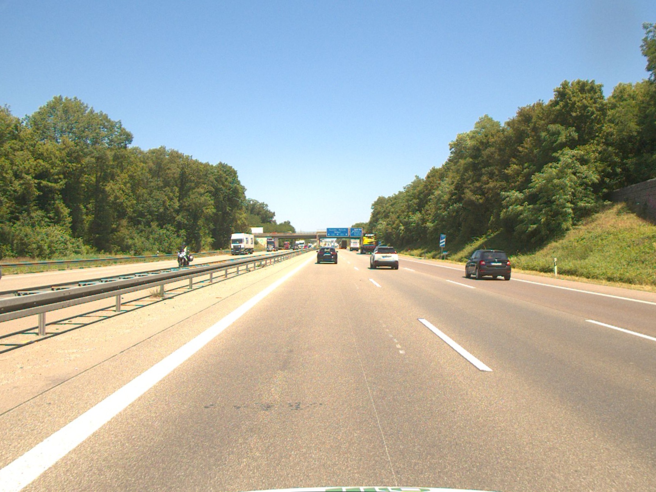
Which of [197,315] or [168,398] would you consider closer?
[168,398]

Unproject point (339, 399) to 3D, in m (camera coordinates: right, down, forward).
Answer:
(0.12, 1.48, 6.70)

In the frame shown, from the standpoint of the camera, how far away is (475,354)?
9.60 m

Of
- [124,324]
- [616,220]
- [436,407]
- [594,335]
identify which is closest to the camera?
[436,407]

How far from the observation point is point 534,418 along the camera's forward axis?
6.00 meters

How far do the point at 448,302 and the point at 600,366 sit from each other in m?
10.1

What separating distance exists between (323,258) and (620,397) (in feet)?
160

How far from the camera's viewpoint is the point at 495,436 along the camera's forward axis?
5.53 meters

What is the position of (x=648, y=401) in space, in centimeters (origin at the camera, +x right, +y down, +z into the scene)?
(328, 152, 673)

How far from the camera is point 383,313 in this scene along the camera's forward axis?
15136mm

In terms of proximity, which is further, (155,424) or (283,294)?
(283,294)

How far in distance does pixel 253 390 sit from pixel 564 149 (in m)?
50.8

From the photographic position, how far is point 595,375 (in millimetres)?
8048

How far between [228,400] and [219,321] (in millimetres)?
6843

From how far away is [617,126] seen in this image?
2115 inches

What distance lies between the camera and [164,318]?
1383 centimetres

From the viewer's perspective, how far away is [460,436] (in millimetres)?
5387

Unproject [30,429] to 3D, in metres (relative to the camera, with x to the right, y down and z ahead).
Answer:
(-2.48, 1.45, 5.58)

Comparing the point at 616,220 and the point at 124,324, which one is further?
the point at 616,220

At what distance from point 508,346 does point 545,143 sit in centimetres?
4848

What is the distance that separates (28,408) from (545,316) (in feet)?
38.2

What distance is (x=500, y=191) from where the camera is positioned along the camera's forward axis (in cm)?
6692

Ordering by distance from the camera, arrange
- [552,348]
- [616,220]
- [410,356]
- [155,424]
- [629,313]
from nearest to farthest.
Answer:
[155,424] < [410,356] < [552,348] < [629,313] < [616,220]
